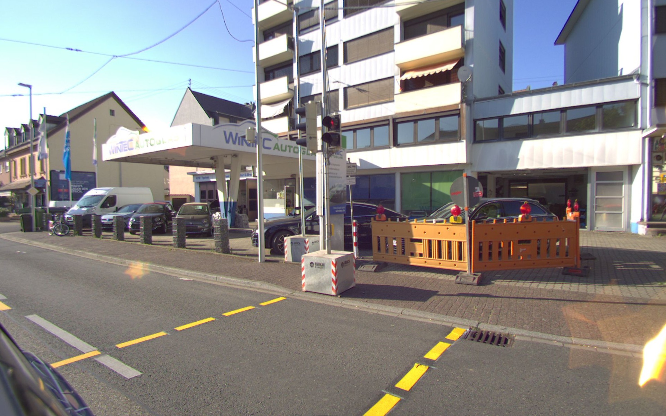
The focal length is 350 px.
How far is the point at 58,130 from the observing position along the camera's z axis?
109 feet

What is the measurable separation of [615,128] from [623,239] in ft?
14.6

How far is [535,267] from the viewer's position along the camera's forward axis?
6.70m

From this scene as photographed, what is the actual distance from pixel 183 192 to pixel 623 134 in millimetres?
50097

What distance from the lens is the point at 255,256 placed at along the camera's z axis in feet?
31.9

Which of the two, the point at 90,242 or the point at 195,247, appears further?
the point at 90,242

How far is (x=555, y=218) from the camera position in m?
6.73

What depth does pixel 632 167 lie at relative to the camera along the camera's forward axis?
13.7 metres

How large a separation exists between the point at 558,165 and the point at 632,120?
3.05 metres

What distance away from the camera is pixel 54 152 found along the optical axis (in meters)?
33.1

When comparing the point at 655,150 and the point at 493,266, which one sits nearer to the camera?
the point at 493,266

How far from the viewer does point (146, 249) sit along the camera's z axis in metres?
11.9

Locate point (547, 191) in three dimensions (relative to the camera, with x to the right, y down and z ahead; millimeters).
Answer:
(14770, -974, 23309)

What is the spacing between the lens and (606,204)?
46.5 feet

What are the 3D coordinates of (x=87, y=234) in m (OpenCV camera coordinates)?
(-12.48, 1.42, 17.96)

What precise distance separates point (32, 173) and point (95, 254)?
1366 inches

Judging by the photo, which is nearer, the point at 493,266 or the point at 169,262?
the point at 493,266

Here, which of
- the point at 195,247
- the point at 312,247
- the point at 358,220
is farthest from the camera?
the point at 195,247

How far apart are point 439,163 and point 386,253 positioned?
370 inches

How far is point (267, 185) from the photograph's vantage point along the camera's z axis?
2594 cm

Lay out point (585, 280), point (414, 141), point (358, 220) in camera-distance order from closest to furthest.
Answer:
1. point (585, 280)
2. point (358, 220)
3. point (414, 141)

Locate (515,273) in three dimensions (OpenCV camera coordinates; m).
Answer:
(3.78, 1.30, 6.95)

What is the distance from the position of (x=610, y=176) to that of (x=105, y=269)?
59.4 ft
